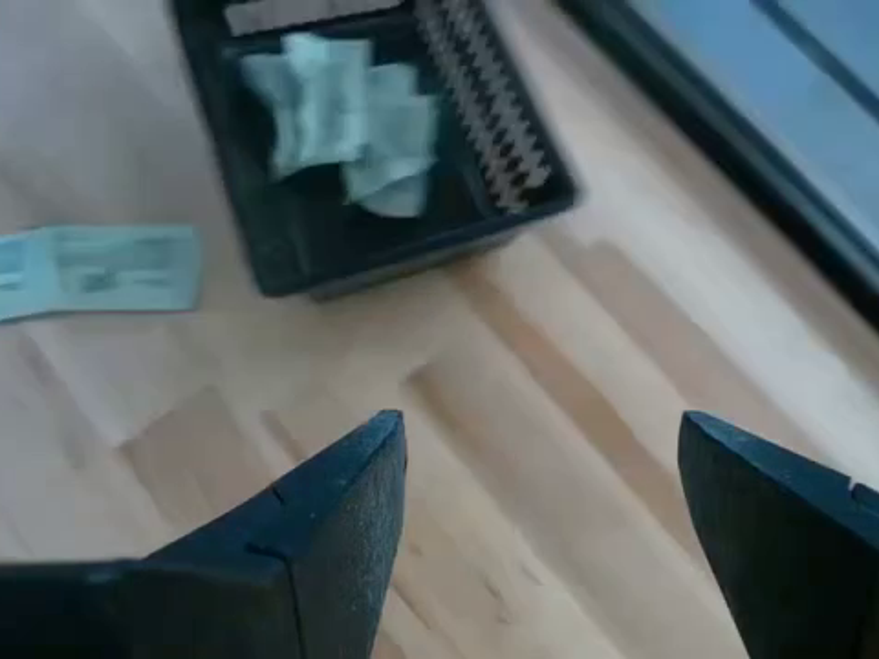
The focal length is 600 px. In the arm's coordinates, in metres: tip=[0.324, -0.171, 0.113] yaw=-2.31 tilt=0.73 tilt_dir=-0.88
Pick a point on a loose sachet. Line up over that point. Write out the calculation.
Loose sachet: at (48, 275)
Going straight down, the gripper lands at: (484, 494)
Offset right in the image ≈ -0.165 m
Offset up in the image ≈ 0.074 m
Image right, in the arm's axes = (cos(yaw), sin(yaw)) = (cos(-2.31), sin(-2.31)) = (-0.674, -0.739)
Image up, in the arm's axes = (-sin(yaw), cos(yaw)) = (0.739, -0.674)
Move = offset right × image right + offset up × image up = -0.165 × (-0.674, -0.739) + 0.074 × (0.739, -0.674) = (0.166, 0.072) m
Goal = tip + move = (0.324, -0.171) + (0.166, 0.072) = (0.490, -0.099) m
Length of the move = √(0.166² + 0.072²) = 0.181 m
Lined up to begin with (within 0.02 m)? 0.181 ≥ 0.02, so no
